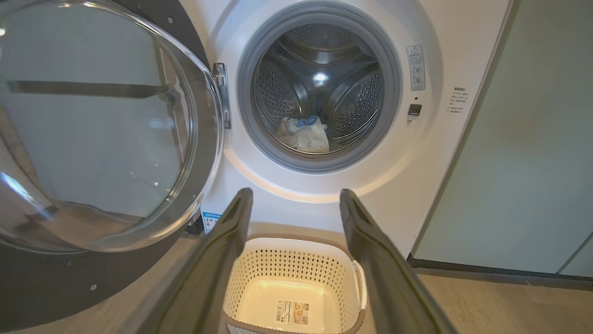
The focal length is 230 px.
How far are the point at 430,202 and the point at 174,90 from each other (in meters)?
0.563

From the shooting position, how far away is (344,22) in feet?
1.272

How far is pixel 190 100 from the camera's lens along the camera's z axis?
0.350 metres

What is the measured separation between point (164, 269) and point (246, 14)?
70.9 centimetres

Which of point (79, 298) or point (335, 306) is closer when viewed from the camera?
point (79, 298)

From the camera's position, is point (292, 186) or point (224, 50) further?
point (292, 186)

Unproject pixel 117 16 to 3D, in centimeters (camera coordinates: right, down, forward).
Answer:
(-18.6, -15.4, 22.7)

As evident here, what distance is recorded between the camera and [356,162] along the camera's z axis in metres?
0.525

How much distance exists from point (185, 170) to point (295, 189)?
269mm

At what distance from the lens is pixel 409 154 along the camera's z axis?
482 mm

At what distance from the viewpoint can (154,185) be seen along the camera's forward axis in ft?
1.182

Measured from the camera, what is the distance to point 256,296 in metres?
0.589

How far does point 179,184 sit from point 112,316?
456mm

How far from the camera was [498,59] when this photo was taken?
0.366m

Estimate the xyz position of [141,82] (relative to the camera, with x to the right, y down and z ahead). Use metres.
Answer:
(-0.198, -0.104, 0.287)

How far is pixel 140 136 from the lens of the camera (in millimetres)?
317

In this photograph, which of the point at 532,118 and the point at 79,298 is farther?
the point at 532,118
